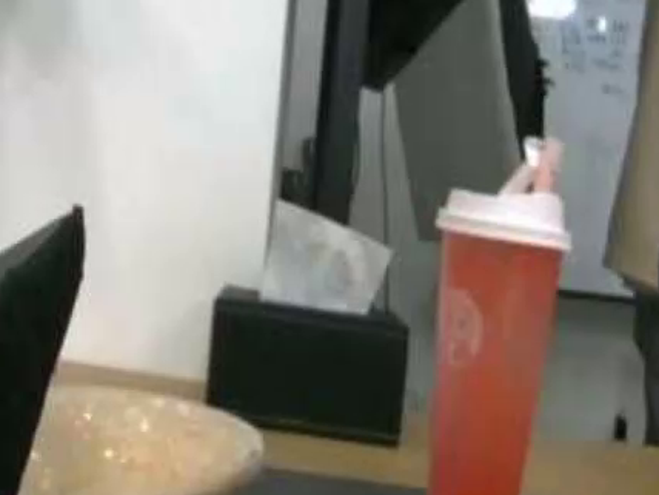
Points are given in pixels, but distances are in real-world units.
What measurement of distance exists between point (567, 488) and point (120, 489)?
0.445m

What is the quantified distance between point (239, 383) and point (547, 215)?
370 mm

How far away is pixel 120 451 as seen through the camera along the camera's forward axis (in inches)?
17.81

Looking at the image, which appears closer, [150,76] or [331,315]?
[331,315]

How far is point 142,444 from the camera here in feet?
1.511

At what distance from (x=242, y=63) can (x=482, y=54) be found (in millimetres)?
1063

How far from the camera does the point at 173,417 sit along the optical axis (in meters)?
0.477

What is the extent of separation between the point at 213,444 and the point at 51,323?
355mm

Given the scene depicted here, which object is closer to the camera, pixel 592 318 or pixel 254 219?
pixel 254 219

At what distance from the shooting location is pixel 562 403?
289.7cm

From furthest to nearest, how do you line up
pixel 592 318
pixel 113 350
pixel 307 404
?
pixel 592 318 → pixel 113 350 → pixel 307 404

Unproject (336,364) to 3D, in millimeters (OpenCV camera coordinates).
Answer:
(7, 88, 754)

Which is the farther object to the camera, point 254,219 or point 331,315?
point 254,219

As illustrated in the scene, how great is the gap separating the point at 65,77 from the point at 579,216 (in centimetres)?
230.6

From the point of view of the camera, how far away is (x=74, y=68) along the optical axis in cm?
89.7

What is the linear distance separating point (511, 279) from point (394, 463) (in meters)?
0.287

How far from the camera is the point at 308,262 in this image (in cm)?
78.6

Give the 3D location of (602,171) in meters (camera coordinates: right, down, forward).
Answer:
(1.018, -0.212, 2.817)

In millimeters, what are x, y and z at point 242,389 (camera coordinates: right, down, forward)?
(-87, 105, 741)

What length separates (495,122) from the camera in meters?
1.918

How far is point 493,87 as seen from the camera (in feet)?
6.191

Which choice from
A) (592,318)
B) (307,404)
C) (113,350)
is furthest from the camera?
(592,318)

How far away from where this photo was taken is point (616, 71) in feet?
9.194
